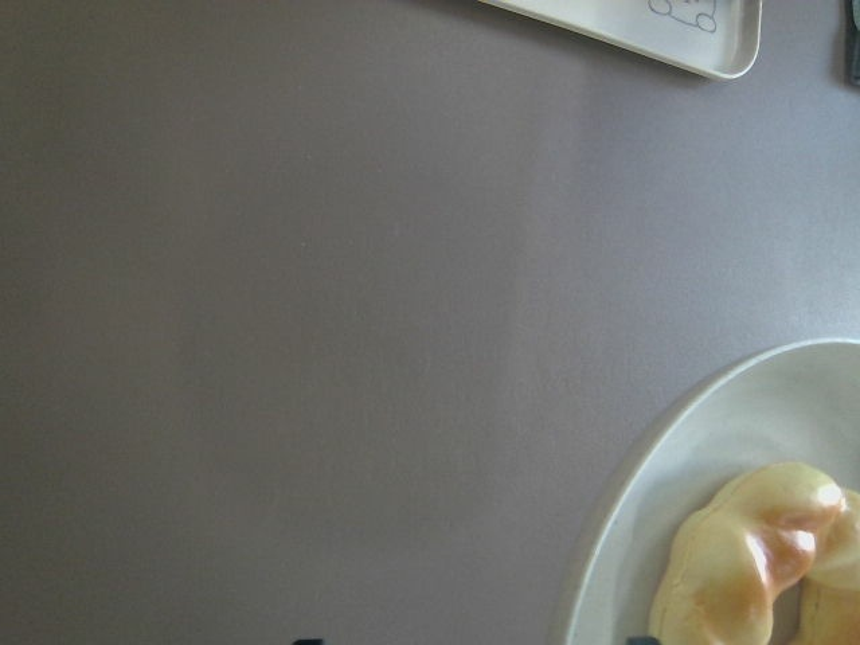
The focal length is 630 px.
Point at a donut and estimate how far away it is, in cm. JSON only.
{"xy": [742, 550], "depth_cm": 17.2}
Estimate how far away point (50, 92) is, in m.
0.282
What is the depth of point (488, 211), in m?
0.365
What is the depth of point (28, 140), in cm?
27.9
